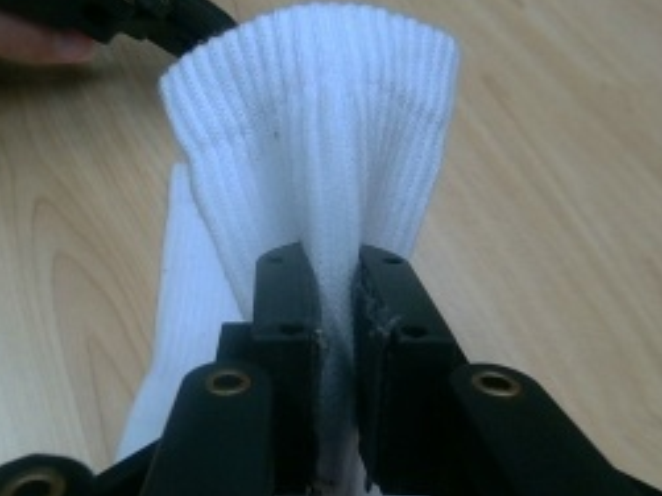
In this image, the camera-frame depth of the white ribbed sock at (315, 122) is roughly 0.113 m.
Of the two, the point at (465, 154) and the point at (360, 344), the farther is the point at (465, 154).
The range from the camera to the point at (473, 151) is 0.287 m.
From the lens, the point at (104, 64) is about 0.275 m away.
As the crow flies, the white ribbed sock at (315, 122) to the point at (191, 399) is 0.064 m.
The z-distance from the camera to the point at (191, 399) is 0.066 m.
